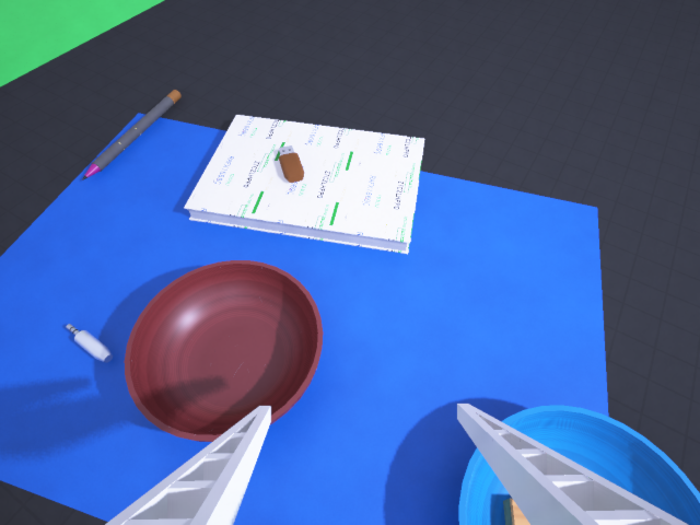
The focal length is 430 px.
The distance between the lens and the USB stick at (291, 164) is 35.5 cm.
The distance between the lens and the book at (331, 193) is 34.8 cm.
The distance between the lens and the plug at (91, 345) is 27.5 cm.
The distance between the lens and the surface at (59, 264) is 32.3 cm.
